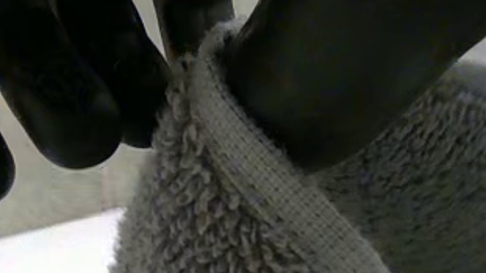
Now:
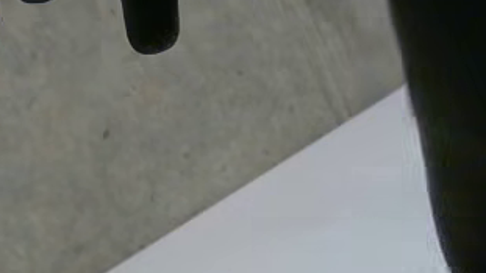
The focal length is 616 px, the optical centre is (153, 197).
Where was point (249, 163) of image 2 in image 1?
[18, 220]
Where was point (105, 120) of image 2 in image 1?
out of view
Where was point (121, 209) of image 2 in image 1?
out of view
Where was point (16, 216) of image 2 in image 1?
out of view
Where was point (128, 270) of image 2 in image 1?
out of view
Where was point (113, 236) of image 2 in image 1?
out of view
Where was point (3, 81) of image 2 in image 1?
out of view
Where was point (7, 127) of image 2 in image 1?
out of view
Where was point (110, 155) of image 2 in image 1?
out of view
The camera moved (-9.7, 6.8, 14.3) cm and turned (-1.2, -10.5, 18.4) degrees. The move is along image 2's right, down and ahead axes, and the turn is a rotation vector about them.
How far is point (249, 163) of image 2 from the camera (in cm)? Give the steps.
Match in image 1: (18, 220)
Lens distortion: small
Corrected for the turn = (18, 220) rotated by (1.2, 10.5, -18.4) degrees = (143, 230)
Disparity in x = 143 - 249 = -106 px
Pixels from centre = 143 - 153 = -10 px
Depth = (focal length * move right - pixels from centre * move ahead) / disparity = (616 * (-9.7) - (-10) * 14.3) / (-106) = (-5975.2 - (-143)) / (-106) = -5832.2 / (-106) = 55.0 cm
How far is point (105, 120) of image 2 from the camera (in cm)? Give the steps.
Match in image 1: out of view, so can't triangulate
Depth by eye ≈ 50.5 cm
